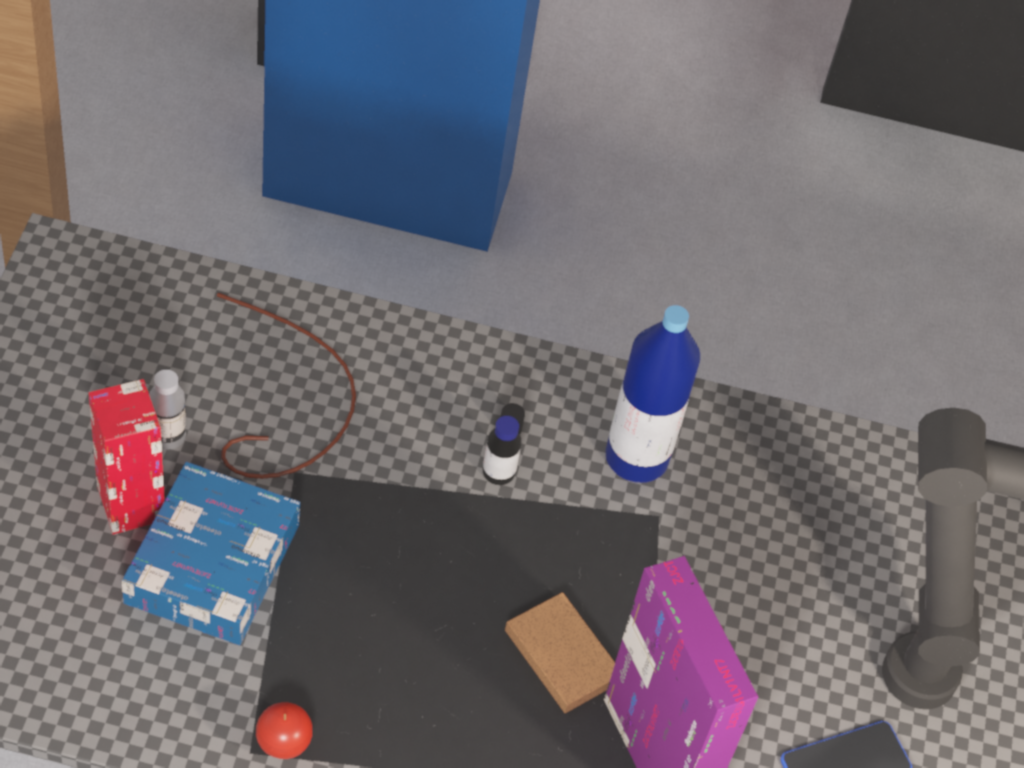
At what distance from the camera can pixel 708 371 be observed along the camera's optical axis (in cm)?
401.3

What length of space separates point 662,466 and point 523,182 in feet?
5.054

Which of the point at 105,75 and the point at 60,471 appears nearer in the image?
the point at 60,471

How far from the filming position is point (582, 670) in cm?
261.3

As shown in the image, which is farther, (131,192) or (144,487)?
(131,192)

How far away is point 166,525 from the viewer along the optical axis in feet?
8.628

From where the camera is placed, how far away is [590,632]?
2.646 m

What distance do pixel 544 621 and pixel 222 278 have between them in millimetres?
695

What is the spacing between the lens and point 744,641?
269.0cm

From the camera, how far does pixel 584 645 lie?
2634mm

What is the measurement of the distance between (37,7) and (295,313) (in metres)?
0.729

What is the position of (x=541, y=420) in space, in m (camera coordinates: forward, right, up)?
(2.858, 0.040, -0.050)

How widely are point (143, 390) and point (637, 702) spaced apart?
0.705 metres

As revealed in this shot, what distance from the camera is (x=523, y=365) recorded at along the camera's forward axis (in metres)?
2.909

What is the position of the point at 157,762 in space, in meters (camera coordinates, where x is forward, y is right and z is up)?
(2.505, -0.422, -0.451)

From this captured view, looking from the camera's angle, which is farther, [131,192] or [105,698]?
[131,192]

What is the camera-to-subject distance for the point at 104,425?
8.276 ft
